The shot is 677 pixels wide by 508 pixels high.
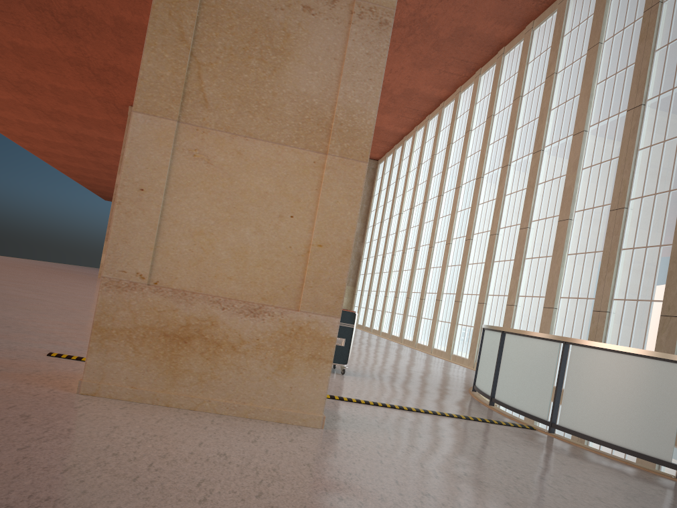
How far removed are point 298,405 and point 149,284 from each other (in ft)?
7.98

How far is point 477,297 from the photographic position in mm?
30611

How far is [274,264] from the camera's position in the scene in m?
7.63

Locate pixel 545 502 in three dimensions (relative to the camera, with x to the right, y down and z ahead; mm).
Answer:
(2130, 2550, 5952)

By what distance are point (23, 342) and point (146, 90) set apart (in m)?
5.56

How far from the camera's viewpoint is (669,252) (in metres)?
17.4

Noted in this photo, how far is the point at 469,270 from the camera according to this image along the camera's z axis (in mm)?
32552

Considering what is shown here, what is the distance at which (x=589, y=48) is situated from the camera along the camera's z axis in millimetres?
24352

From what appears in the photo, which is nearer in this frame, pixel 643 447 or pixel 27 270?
pixel 643 447

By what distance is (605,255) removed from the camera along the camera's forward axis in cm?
2027

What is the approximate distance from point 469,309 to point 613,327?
1231 cm

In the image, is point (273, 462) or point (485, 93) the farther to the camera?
point (485, 93)

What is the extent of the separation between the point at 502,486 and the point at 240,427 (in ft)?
9.90

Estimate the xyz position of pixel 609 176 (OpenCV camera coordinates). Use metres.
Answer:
(9.64, -2.74, 21.31)

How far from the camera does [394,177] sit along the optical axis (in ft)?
181

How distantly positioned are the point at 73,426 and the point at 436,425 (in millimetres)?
5582

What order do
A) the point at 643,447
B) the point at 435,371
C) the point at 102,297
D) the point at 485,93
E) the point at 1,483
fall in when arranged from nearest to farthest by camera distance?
the point at 1,483, the point at 102,297, the point at 643,447, the point at 435,371, the point at 485,93

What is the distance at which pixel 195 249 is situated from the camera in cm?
748

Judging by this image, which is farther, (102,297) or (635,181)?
(635,181)

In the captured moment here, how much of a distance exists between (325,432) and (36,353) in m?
5.15

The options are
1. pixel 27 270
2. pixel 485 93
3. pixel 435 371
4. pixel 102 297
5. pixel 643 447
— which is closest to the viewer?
pixel 102 297

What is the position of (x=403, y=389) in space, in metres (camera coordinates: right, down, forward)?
(1.47, 3.05, 13.25)

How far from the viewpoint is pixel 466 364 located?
30.1 metres
